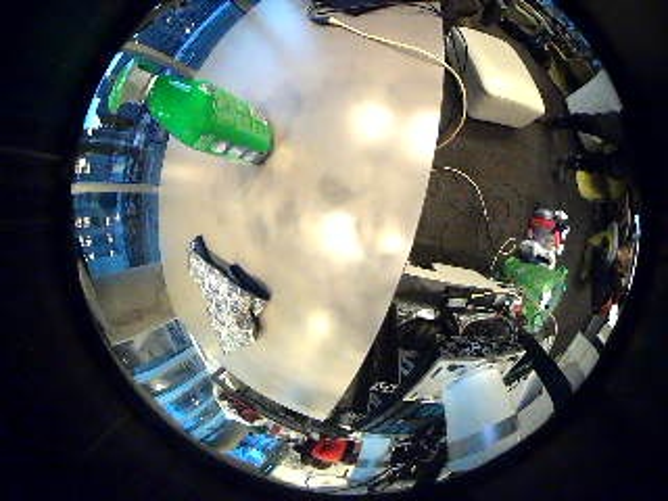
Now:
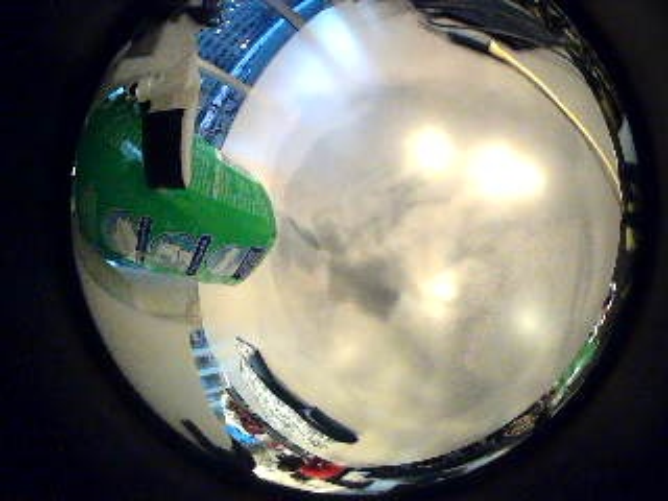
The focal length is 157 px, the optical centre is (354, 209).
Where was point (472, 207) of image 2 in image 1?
[291, 87]
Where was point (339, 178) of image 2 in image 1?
[245, 97]
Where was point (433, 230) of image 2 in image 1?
[276, 100]
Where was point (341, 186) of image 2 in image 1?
[246, 100]
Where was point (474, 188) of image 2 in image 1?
[293, 81]
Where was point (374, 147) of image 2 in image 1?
[261, 81]
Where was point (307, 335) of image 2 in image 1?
[227, 179]
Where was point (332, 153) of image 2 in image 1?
[244, 89]
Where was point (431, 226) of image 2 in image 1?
[275, 99]
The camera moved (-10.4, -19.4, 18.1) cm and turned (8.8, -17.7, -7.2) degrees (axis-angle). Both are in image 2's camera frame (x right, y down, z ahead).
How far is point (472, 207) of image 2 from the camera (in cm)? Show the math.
Same point in image 1: (291, 87)
Lens distortion: too large to triangulate
Estimated depth: about 10.5 cm
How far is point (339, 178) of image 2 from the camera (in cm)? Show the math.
Same point in image 1: (245, 97)
Lens distortion: too large to triangulate
Estimated depth: about 17.1 cm
